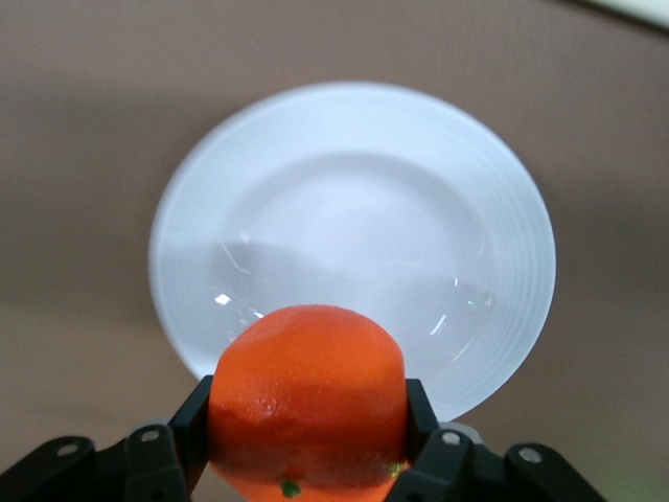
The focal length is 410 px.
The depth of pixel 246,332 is 5.6 in.
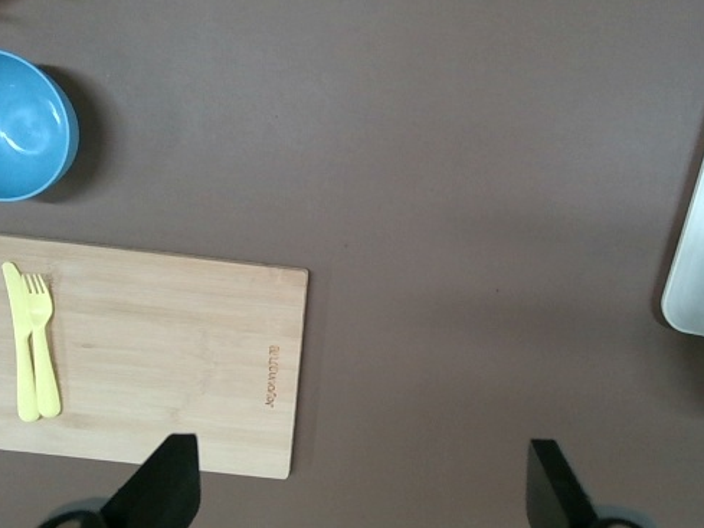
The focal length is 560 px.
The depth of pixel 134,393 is 24.3 in.
